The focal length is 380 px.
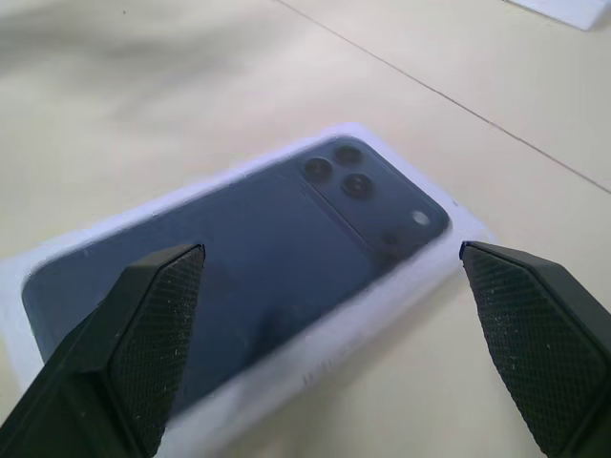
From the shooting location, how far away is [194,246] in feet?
0.319

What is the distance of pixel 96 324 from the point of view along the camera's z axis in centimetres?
6.2

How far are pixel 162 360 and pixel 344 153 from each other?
0.160 metres

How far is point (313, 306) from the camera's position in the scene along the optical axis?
144 millimetres

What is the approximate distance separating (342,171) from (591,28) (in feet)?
1.235

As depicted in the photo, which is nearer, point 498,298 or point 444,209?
point 498,298

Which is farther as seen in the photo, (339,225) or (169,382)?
(339,225)

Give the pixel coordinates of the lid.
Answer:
(258,243)

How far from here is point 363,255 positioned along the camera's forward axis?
16.2 cm

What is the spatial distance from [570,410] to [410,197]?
0.447 feet

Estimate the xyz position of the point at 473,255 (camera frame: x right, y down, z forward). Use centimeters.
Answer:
(4.5, 0.7, 9.9)

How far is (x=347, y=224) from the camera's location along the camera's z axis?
6.75 inches

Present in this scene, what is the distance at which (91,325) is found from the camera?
0.203ft

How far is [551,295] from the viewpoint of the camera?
0.068 metres

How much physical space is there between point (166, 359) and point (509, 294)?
0.072 m

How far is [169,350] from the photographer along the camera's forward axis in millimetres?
76

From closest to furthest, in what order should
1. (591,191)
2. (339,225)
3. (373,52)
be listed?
1. (339,225)
2. (591,191)
3. (373,52)

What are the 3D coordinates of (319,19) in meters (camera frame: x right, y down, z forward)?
(0.018, -0.202, 0.362)
